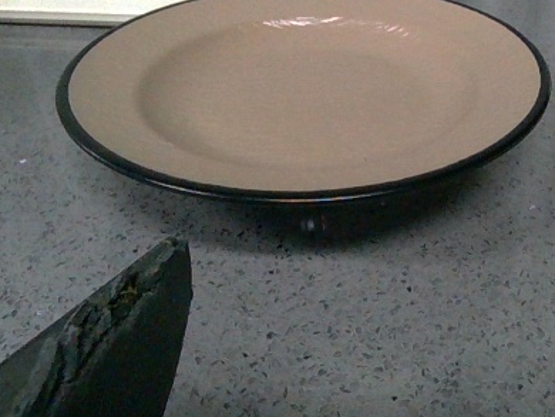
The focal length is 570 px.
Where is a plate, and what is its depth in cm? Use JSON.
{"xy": [291, 93], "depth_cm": 30.7}
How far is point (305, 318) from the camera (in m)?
0.20
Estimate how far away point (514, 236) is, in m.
0.24
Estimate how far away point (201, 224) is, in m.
0.24
